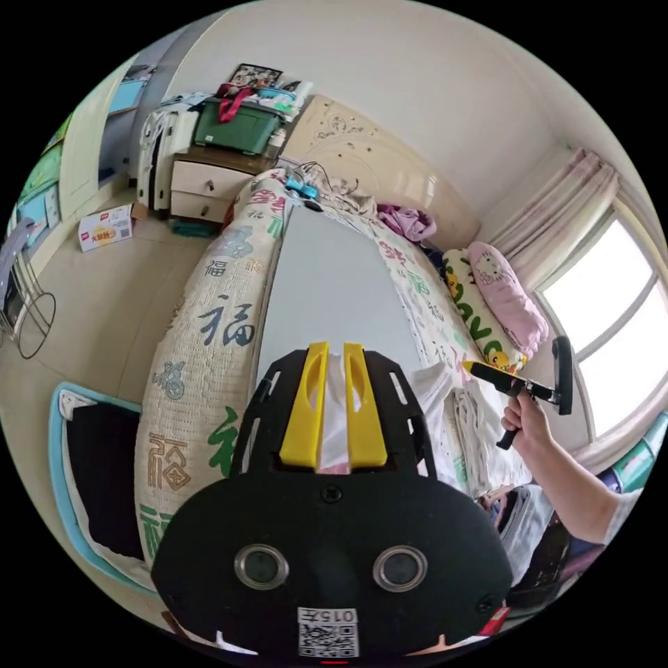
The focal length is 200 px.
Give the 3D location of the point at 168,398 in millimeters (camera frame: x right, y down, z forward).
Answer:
(-223, 76, 194)

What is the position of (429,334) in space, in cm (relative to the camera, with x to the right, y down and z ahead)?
(30.6, -2.1, 59.7)

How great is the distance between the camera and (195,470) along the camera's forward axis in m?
0.165

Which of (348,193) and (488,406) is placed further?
(348,193)

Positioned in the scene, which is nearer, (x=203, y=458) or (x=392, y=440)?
(x=392, y=440)

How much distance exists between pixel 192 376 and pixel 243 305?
0.496ft

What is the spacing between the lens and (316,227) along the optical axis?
58.5 cm

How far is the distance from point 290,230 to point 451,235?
156.9cm

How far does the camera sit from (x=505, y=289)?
0.766 meters

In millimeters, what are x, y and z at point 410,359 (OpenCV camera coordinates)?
(181, 45, 456)

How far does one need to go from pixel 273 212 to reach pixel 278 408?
2.141ft

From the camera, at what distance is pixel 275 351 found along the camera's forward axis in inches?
11.52

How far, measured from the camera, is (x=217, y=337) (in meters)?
0.269

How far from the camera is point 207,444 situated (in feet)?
0.620

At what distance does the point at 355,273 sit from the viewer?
0.538m

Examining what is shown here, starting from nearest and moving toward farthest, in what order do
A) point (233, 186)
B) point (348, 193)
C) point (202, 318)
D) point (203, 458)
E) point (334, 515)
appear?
point (334, 515), point (203, 458), point (202, 318), point (233, 186), point (348, 193)

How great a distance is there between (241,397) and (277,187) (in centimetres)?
78.9

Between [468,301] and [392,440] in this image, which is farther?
[468,301]

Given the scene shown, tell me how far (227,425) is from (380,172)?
146.4 centimetres

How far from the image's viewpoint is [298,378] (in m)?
0.093

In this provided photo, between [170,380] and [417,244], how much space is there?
1.460 metres

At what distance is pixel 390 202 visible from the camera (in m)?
1.125

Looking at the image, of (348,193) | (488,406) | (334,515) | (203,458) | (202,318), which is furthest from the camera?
(348,193)
